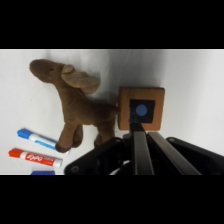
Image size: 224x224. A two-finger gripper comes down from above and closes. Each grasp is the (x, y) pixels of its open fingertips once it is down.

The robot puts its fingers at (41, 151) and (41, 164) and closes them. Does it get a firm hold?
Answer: Yes

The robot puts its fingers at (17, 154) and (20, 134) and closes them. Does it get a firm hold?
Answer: No

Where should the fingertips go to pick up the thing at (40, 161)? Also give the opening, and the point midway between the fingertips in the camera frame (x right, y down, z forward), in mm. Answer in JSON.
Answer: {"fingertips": [[35, 163], [37, 150]], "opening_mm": 38, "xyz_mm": [-185, 107, 296]}

